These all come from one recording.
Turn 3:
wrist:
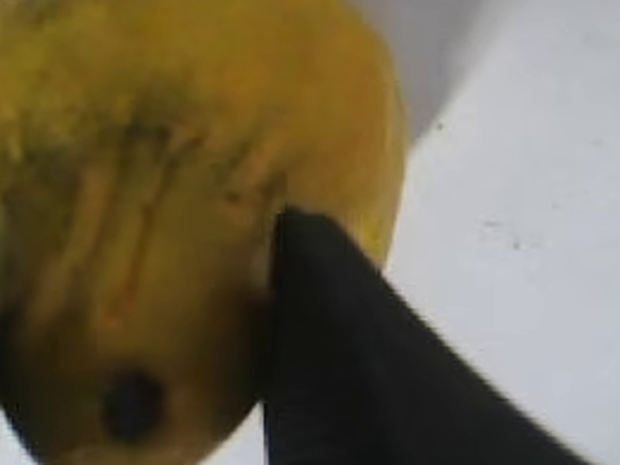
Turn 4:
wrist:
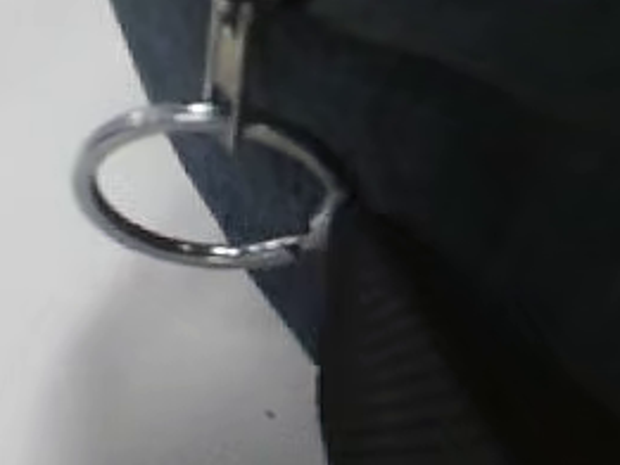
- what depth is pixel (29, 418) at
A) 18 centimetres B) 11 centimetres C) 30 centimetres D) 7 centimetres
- A
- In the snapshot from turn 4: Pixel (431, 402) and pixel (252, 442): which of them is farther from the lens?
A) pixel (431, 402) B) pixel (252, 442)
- B
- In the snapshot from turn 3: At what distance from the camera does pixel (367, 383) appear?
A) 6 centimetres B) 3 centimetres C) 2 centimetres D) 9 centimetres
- D
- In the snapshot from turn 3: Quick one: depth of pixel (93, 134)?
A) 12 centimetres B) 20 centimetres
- A
